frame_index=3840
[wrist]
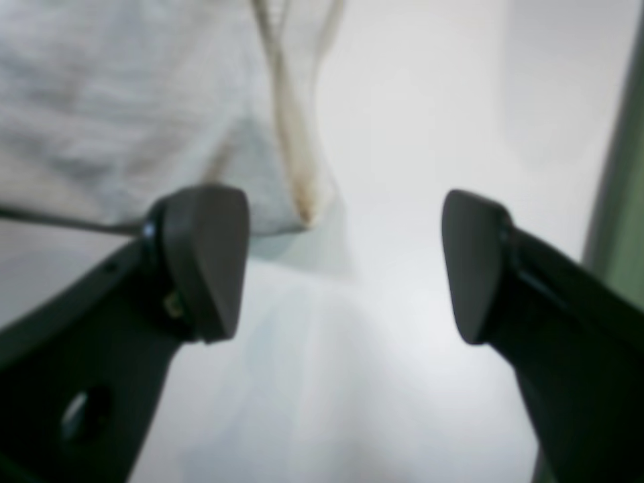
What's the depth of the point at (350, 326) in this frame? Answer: Approximately 18.4 cm
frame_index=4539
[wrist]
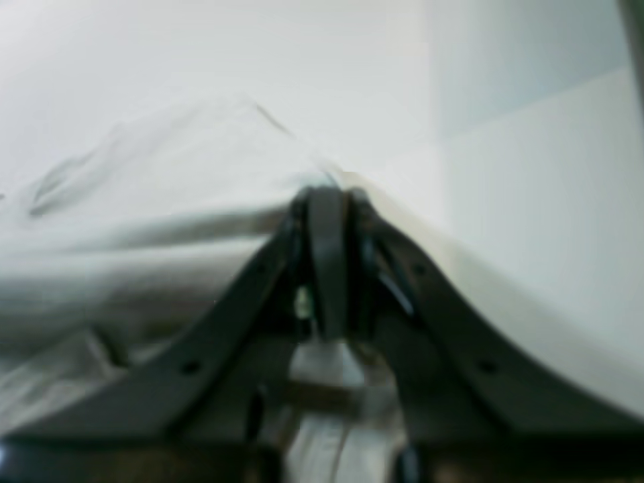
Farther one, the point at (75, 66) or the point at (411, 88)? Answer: The point at (75, 66)
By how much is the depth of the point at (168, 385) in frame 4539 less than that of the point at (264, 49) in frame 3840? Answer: 11.0 cm
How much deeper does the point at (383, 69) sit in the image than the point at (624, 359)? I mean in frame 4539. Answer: Approximately 11.5 cm
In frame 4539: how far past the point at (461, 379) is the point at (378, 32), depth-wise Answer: Approximately 21.8 cm
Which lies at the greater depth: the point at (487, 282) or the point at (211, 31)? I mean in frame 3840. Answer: The point at (211, 31)
